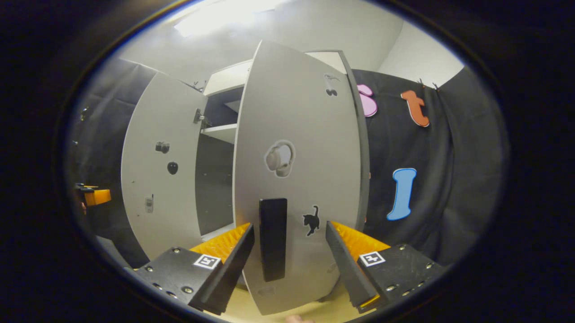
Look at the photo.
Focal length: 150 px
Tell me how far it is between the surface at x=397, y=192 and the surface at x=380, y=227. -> approximately 24.3cm
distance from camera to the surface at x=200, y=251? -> approximately 7.6cm
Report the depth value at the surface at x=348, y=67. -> approximately 34.1cm
